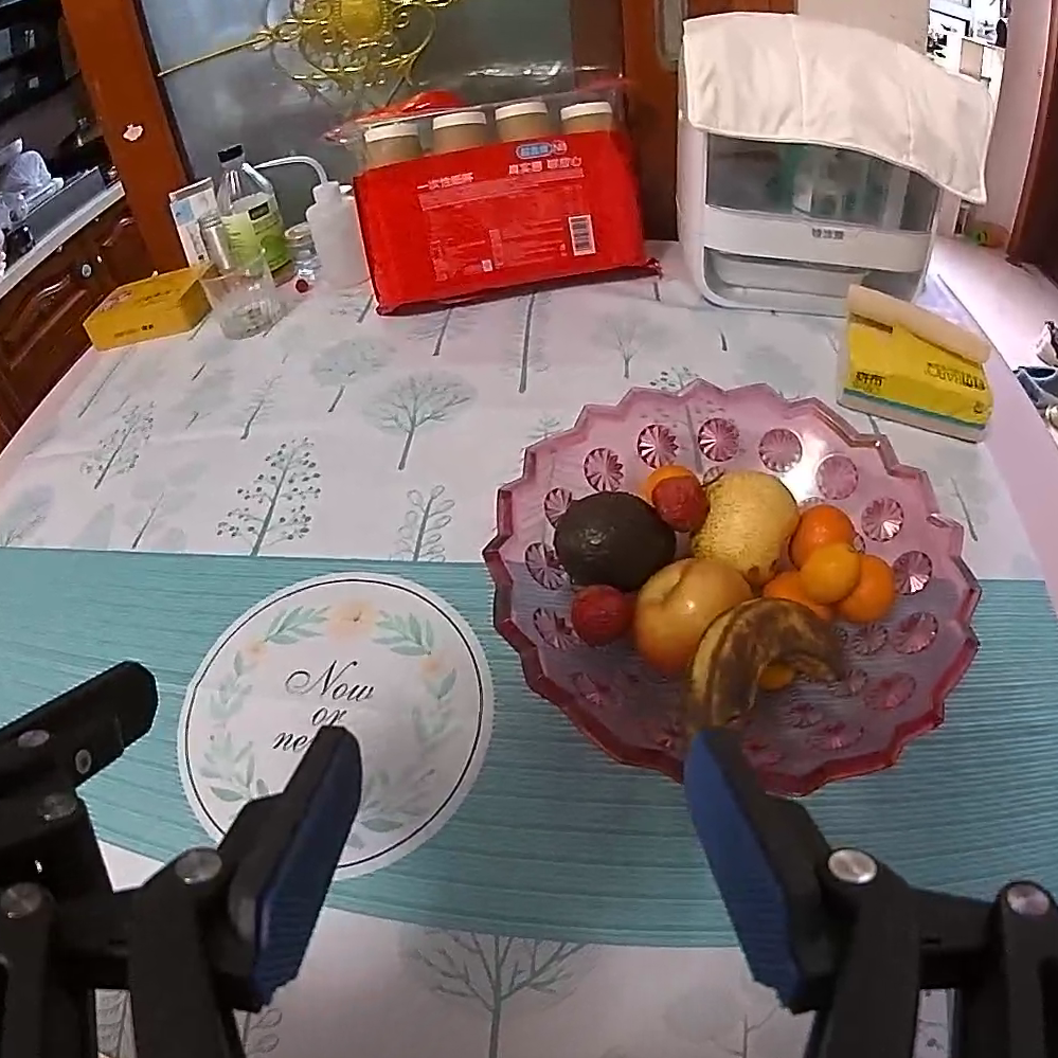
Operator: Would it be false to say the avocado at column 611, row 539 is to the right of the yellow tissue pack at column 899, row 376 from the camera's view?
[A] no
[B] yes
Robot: B
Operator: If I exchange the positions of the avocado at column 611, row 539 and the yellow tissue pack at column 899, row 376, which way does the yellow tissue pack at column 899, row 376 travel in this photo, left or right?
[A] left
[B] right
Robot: A
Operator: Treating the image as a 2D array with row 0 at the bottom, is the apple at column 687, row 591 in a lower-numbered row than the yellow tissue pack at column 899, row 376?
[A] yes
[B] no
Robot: A
